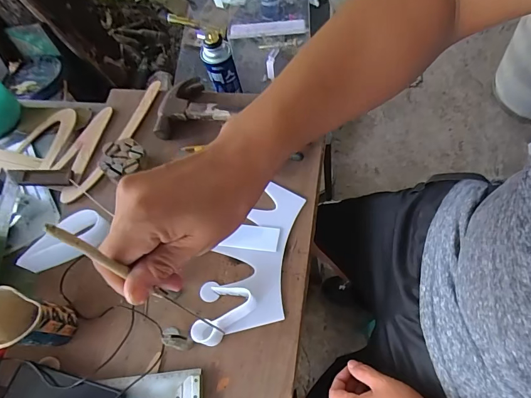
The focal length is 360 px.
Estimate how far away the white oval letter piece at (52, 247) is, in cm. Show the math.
Edges: (18, 266), (106, 219)
True span ~ 15.4 cm
Span in the image = sqrt((106 - 18)**2 + (266 - 219)**2) = 100 px
Depth = focal length * true span / span in the image = 360 * 15.4 / 100 = 55.4 cm
